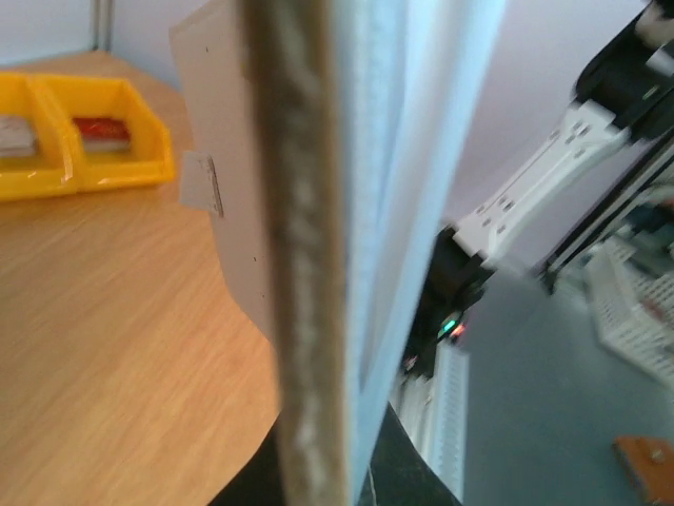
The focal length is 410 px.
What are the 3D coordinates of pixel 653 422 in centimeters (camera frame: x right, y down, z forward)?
(49.6, 26.7, 63.4)

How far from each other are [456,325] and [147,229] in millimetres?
439

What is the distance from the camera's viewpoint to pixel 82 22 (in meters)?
0.781

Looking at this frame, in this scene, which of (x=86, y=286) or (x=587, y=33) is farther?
(x=587, y=33)

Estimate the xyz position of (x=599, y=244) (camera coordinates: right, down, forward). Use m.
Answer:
(0.584, -0.013, 0.898)

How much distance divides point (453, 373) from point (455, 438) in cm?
9.1

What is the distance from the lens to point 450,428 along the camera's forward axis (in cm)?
47.9

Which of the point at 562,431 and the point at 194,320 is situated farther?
the point at 562,431

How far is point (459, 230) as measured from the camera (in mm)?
502

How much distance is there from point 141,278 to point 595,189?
2.429ft

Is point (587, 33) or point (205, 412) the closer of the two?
point (205, 412)

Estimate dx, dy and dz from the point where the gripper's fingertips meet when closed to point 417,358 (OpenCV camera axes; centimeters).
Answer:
(10.7, 10.5, 43.1)

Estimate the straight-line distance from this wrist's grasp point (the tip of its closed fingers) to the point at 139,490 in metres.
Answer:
0.317

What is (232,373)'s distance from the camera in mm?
426

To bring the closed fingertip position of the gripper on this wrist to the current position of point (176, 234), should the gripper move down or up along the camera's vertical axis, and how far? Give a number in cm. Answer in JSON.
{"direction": "up", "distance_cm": 5.4}

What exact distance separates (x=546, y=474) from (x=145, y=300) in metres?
0.505

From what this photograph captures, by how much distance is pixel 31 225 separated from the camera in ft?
1.500

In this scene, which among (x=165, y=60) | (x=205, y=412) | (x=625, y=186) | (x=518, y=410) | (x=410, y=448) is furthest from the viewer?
(x=165, y=60)

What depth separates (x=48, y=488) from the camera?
0.303 meters

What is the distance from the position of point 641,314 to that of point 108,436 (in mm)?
787

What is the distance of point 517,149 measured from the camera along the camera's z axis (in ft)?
2.386

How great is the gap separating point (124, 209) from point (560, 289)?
795 mm

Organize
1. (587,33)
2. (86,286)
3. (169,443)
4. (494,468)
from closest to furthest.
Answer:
(169,443)
(86,286)
(494,468)
(587,33)

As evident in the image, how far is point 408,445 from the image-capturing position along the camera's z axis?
0.206 feet

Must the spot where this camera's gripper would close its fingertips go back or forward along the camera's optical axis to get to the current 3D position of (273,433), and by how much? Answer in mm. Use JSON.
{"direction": "back", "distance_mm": 29}

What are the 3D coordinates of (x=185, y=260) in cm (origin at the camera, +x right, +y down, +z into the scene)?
(-18.3, 1.3, 50.9)

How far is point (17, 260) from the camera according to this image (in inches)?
16.58
